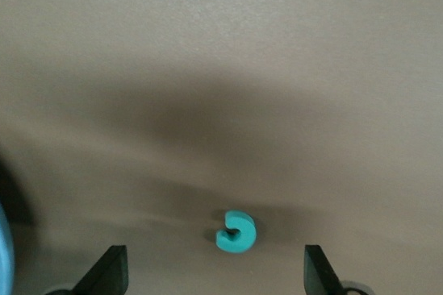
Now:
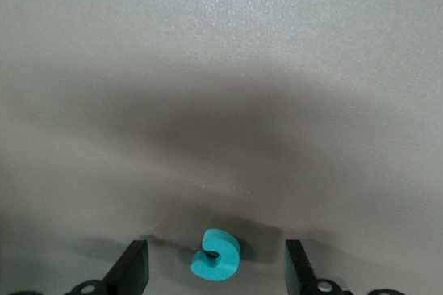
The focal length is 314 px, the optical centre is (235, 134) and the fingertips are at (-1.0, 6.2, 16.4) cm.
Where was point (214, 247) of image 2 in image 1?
[235, 225]
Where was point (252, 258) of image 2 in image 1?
[265, 231]
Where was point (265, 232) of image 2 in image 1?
[274, 211]
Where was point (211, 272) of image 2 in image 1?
[232, 246]
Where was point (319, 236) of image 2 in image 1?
[318, 213]
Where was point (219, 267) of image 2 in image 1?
[240, 241]
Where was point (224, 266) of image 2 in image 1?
[244, 240]
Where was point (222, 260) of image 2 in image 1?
[242, 235]
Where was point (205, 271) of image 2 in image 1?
[227, 244]
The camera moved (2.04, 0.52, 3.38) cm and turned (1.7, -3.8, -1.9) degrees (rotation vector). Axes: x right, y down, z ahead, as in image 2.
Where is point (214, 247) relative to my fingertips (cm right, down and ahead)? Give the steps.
Match in image 1: (235, 225)
Lens distortion: small
Corrected for the turn = (235, 225) rotated by (-1.7, 3.8, 1.9) degrees = (253, 236)
Disparity in x = 253 - 214 = 39 px
Pixels from centre = 253 - 235 = 18 px
Depth = (focal length * move right - pixels from centre * move ahead) / disparity = (314 * 2.04 - 18 * 3.38) / 39 = (640.56 - 60.84) / 39 = 579.72 / 39 = 14.9 cm
Right of the camera = (x - centre x) * depth / focal length = (214 - 235) * 14.9 / 314 = -1.0 cm
Down from the camera = (y - centre y) * depth / focal length = (247 - 134) * 14.9 / 314 = 5.4 cm
Offset = (right, down, depth) - fingertips = (-1.0, 5.4, 14.9) - (-1.0, 6.2, 16.4) = (0.0, -0.8, -1.5) cm
Between the fingers? yes
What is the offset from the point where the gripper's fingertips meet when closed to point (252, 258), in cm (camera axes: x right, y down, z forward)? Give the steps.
Match in image 1: (265, 231)
Lens distortion: small
Corrected for the turn = (265, 231) rotated by (-1.7, 3.8, 1.9) degrees = (283, 243)
Disparity in x = 283 - 252 = 31 px
Pixels from centre = 283 - 235 = 48 px
Depth = (focal length * move right - pixels from centre * move ahead) / disparity = (314 * 2.04 - 48 * 3.38) / 31 = (640.56 - 162.24) / 31 = 478.32 / 31 = 15.4 cm
Right of the camera = (x - centre x) * depth / focal length = (252 - 235) * 15.4 / 314 = 0.8 cm
Down from the camera = (y - centre y) * depth / focal length = (258 - 134) * 15.4 / 314 = 6.1 cm
Offset = (right, down, depth) - fingertips = (0.8, 6.1, 15.4) - (-1.0, 6.2, 16.4) = (1.8, -0.1, -1.0) cm
Between the fingers? yes
